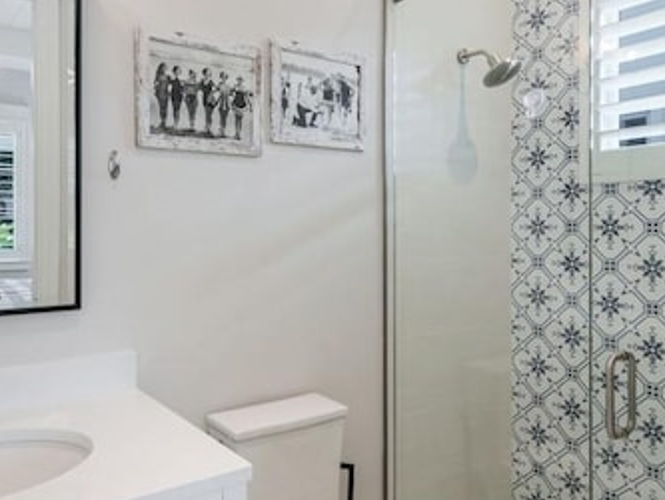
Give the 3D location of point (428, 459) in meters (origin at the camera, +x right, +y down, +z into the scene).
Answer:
(0.33, 0.73, 2.06)

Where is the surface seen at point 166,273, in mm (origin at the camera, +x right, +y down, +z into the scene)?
(-452, 61, 1507)

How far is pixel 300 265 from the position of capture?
5.87 ft

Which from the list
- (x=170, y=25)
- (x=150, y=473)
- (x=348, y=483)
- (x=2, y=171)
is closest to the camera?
(x=150, y=473)

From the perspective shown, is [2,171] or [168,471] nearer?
[168,471]

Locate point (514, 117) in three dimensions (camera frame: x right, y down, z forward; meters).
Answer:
(0.66, -0.49, 2.14)

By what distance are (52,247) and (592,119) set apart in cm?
173

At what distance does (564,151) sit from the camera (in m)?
2.10

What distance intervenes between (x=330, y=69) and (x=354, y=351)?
94 cm

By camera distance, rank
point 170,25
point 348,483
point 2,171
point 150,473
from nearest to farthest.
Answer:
point 150,473
point 2,171
point 170,25
point 348,483

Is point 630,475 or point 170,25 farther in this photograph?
point 630,475

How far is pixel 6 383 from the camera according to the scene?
125 cm

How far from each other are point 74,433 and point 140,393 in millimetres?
272

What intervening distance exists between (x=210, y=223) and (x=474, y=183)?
3.33 ft

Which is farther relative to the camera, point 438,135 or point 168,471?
point 438,135

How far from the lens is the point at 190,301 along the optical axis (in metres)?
1.55

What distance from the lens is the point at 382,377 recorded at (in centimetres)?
205

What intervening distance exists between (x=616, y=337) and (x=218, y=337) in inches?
52.8

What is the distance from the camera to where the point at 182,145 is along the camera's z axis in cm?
151

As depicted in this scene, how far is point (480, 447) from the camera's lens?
2.14 metres

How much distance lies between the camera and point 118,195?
1416 mm

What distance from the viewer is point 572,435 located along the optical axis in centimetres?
212

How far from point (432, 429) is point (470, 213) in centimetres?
78
